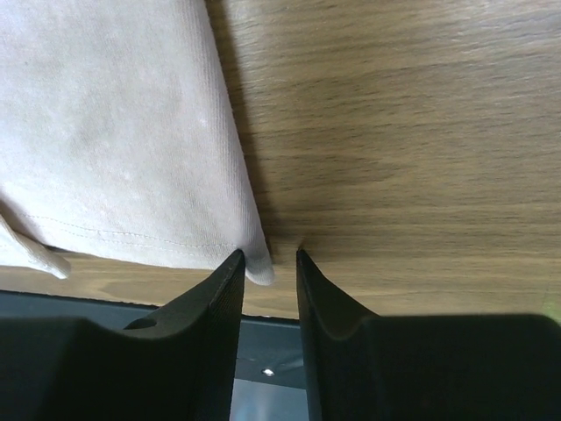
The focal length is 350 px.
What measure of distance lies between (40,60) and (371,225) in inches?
4.58

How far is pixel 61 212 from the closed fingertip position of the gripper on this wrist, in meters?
0.096

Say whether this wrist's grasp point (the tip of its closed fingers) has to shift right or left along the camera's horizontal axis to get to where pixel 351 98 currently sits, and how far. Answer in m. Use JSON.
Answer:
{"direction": "right", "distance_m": 0.024}

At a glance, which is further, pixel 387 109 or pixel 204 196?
pixel 204 196

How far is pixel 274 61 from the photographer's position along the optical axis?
0.085 m

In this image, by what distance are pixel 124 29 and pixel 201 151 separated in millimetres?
39

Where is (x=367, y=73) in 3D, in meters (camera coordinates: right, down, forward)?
(0.020, -0.034, 0.083)

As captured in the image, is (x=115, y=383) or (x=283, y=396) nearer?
(x=115, y=383)

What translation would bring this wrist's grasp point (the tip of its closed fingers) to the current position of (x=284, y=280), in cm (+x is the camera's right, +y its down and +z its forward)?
(0.7, 1.3, 1.9)

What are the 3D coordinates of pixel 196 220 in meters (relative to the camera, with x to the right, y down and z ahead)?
(-0.035, 0.003, 0.138)

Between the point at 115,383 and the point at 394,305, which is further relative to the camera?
the point at 394,305

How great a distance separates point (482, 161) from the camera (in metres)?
0.095

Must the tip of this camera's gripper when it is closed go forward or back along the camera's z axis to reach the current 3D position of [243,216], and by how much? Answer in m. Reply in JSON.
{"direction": "back", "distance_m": 0.022}

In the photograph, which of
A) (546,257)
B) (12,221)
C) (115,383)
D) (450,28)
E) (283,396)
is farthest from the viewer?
(283,396)

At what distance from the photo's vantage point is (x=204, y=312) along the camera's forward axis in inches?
3.25

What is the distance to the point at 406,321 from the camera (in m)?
0.034

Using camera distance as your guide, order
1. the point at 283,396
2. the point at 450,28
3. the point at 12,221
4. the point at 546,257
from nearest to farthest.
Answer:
the point at 450,28
the point at 546,257
the point at 12,221
the point at 283,396

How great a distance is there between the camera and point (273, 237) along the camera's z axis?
0.466 ft

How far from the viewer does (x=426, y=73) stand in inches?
3.14

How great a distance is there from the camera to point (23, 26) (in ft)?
0.301

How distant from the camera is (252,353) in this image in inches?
10.11

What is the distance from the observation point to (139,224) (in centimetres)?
14.9

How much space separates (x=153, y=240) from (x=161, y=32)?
0.094m

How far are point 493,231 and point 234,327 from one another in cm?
9.2

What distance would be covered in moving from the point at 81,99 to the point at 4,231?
100mm

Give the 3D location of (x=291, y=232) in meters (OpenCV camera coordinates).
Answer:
(0.003, 0.008, 0.137)

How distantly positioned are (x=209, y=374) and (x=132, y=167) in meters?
0.080
